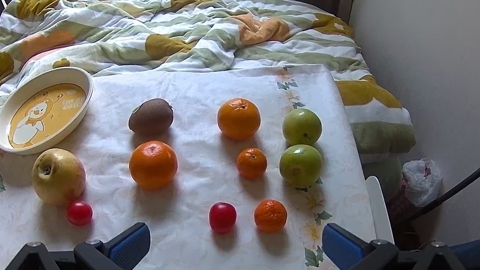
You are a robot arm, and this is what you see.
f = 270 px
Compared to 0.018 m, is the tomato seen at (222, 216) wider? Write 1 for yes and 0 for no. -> 1
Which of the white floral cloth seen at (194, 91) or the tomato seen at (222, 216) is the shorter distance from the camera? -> the tomato
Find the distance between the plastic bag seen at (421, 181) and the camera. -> 66.0 cm
